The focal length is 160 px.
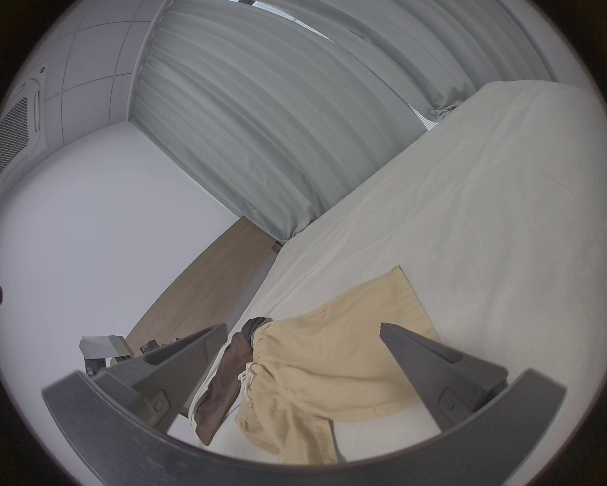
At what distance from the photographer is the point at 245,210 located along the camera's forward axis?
1.425 meters

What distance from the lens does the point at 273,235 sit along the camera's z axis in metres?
1.490

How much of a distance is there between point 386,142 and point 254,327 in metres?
1.167

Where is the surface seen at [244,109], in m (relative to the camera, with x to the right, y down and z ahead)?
(-0.398, -0.907, 0.886)

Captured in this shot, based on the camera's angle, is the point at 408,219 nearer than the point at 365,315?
No

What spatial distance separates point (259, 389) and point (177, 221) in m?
1.347

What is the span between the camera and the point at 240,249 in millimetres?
1272

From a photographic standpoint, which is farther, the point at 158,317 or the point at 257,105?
the point at 257,105

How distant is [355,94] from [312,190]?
687mm

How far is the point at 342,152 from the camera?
931 millimetres

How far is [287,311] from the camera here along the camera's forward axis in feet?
1.846

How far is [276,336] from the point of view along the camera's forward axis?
0.425m

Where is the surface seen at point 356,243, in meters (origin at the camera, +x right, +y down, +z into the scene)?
(0.173, -0.001, 0.520)

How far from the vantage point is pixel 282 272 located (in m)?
0.946

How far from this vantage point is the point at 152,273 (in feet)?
2.759

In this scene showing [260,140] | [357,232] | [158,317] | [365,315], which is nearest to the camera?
[365,315]

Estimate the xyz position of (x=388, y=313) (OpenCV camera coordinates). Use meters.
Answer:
(0.148, 0.122, 0.254)

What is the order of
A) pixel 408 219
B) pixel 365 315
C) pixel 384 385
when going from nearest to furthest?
pixel 384 385
pixel 365 315
pixel 408 219

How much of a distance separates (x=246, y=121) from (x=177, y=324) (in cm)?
139.1

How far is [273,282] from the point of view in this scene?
93.7cm

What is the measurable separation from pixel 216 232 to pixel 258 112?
38.52 inches

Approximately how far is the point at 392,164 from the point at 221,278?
1.288 meters

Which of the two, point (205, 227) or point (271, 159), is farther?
point (205, 227)
